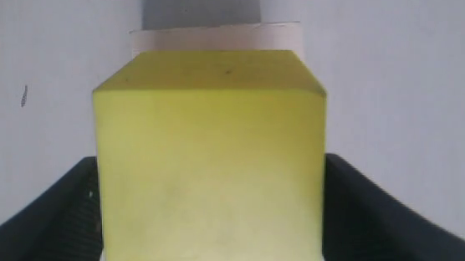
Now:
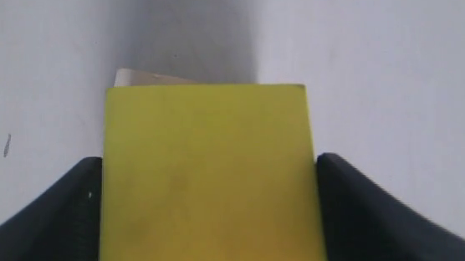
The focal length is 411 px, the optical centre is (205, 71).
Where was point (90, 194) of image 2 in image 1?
on the gripper
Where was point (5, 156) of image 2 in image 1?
[22, 106]
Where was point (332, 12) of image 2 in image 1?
out of view
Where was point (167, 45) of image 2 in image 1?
[178, 0]
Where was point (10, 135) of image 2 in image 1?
[27, 86]
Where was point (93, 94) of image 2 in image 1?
[106, 47]
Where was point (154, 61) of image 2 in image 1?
[165, 16]
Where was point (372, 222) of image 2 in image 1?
on the gripper
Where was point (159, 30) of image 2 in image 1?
out of view
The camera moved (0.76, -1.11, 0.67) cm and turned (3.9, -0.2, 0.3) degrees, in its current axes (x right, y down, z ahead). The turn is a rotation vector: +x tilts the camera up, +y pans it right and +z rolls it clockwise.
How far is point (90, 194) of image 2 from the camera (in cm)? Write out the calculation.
Same point in image 1: it moves with the camera, so can't triangulate
Depth by eye ≈ 10.5 cm
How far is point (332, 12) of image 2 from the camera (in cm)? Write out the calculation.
Same point in image 1: out of view, so can't triangulate
Depth by eye ≈ 26.9 cm
